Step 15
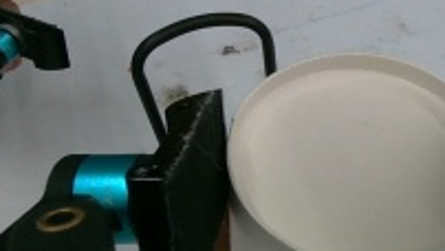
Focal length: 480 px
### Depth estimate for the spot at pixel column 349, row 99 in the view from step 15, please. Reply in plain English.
Depth: 4.3 in.

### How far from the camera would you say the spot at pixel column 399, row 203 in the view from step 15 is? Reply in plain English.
About 3.5 in from the camera.

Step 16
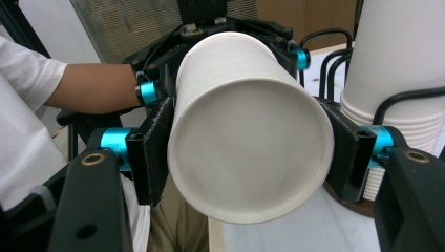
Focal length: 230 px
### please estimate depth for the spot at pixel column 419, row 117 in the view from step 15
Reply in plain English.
Estimated at 4.0 in.

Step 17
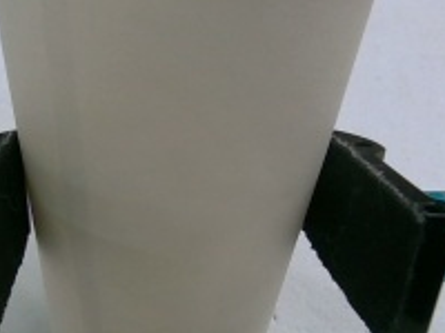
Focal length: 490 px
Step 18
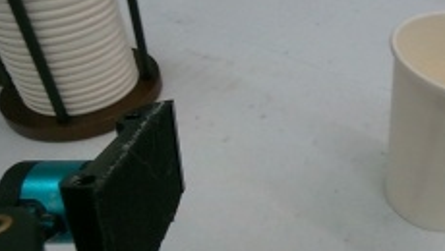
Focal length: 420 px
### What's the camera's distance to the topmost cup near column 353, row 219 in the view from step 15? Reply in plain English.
The topmost cup near column 353, row 219 in the view from step 15 sits about 3.5 in away.

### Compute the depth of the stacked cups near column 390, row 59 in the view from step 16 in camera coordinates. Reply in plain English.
6.1 in.

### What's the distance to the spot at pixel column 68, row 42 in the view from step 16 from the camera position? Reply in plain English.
The spot at pixel column 68, row 42 in the view from step 16 sits about 72.7 in away.

